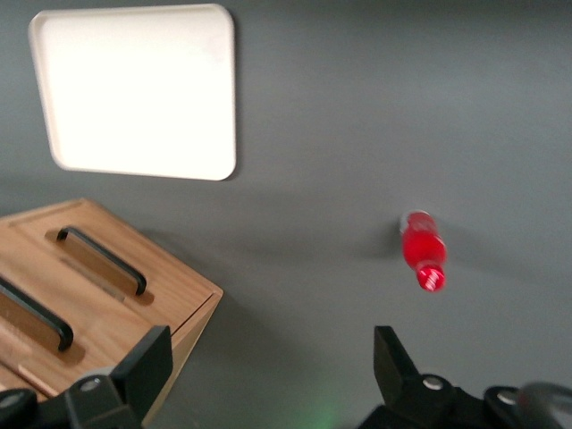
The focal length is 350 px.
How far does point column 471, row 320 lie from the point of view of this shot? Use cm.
56.5 centimetres
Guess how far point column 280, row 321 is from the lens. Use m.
0.657 metres
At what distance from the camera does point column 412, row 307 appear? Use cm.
58.4 centimetres
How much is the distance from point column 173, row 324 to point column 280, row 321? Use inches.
8.0 inches
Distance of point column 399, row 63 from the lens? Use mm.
486 millimetres
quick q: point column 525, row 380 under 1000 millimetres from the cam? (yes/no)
yes
